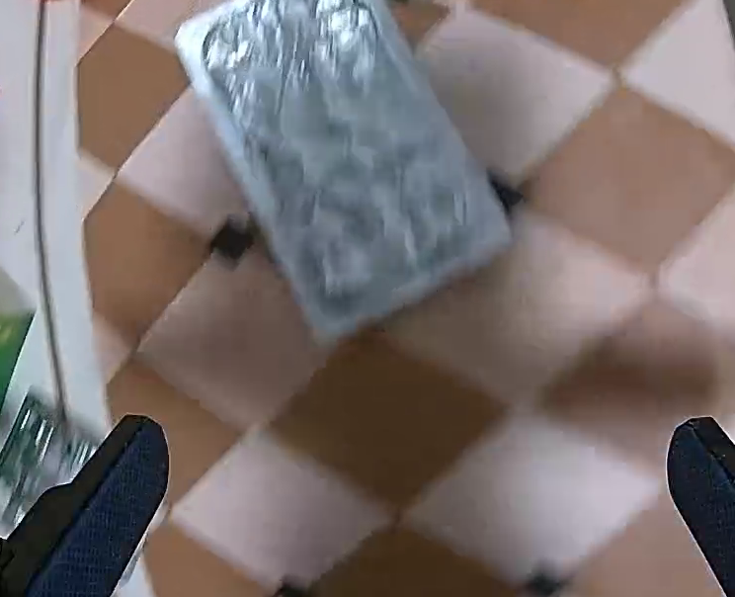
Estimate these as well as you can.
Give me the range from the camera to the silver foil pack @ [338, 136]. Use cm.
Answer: roughly 18.0 cm
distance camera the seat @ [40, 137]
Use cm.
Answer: The camera can't see the seat from here.
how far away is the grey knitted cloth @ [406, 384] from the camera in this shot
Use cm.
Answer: This image doesn't seem to have a grey knitted cloth in it.
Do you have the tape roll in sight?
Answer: no
